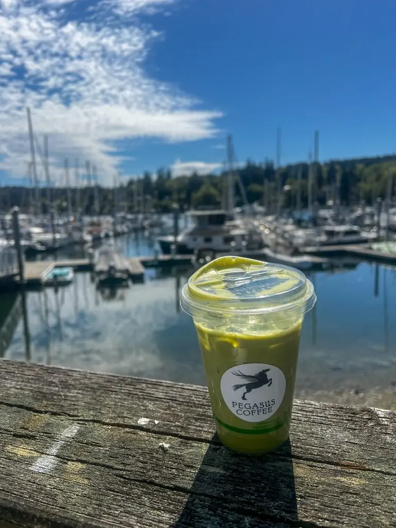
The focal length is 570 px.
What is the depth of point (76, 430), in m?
0.426
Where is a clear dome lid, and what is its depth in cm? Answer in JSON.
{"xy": [246, 288], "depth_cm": 41.3}
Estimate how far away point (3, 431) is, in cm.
42.8
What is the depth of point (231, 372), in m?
0.408
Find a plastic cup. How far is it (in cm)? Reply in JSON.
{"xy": [249, 345], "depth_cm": 40.6}
